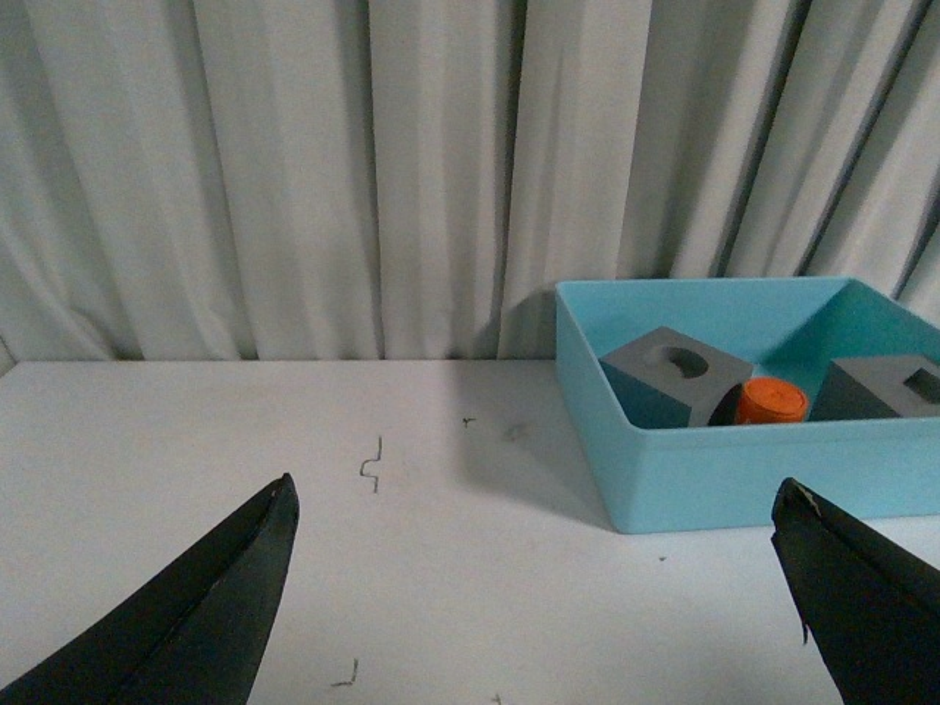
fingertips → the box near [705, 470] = 329 mm
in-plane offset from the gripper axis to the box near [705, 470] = right 149 mm, down 189 mm
